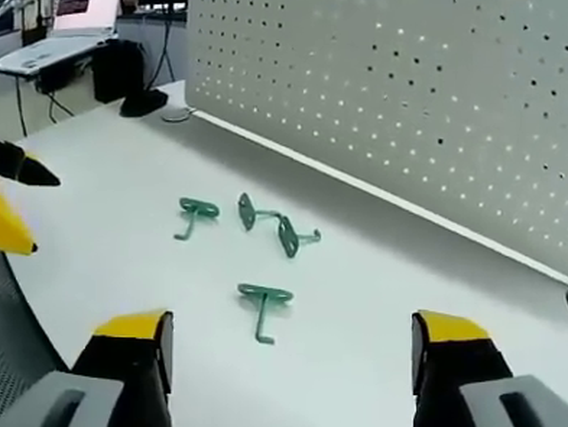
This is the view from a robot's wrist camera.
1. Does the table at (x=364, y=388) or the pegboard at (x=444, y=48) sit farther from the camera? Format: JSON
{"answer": "pegboard"}
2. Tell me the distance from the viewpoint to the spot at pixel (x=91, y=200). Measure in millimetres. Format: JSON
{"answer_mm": 308}
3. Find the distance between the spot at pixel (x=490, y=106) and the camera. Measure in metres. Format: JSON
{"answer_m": 0.249}
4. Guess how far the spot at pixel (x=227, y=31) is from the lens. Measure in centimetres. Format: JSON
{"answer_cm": 38.1}
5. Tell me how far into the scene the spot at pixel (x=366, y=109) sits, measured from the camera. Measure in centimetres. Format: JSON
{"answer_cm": 33.4}
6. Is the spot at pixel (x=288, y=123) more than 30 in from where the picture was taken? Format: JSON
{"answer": false}
